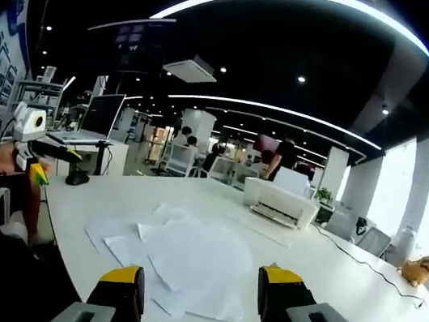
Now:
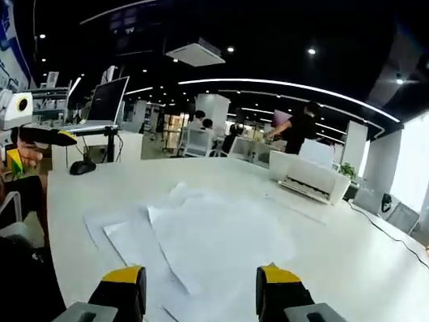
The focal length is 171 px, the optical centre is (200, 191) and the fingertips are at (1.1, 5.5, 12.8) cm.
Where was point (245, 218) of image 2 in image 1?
[217, 238]
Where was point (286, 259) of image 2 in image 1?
[251, 275]
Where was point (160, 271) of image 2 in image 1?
[150, 275]
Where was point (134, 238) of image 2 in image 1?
[128, 248]
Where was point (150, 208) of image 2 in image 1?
[139, 224]
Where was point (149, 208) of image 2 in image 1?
[138, 224]
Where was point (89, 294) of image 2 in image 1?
[87, 294]
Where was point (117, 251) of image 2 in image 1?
[117, 259]
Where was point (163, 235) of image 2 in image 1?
[151, 248]
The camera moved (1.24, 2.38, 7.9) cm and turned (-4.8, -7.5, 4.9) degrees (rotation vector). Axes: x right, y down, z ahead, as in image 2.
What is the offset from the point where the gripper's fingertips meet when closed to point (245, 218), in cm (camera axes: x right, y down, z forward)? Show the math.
Match in image 1: (217, 238)
Lens distortion: small
With the camera's turn undone = (217, 238) rotated by (4.8, 7.5, -4.9) degrees = (243, 221)
Disparity in y = 221 − 218 = 3 px, too small to triangulate
Depth ≈ 37.1 cm
Right of the camera ≈ 10.1 cm
Down from the camera ≈ 6.1 cm
Offset = (right, down, depth) − fingertips = (10.1, 6.1, 37.1) − (1.1, 5.5, 12.8) = (9.0, 0.6, 24.3) cm
Between the fingers? no
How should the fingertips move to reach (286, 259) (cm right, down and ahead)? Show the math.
Match in image 1: (251, 275)
Lens distortion: too large to triangulate
Depth ≈ 25.0 cm
Right of the camera ≈ 14.9 cm
Down from the camera ≈ 11.6 cm
Offset = (right, down, depth) − fingertips = (14.9, 11.6, 25.0) − (1.1, 5.5, 12.8) = (13.8, 6.1, 12.2) cm
Between the fingers? no
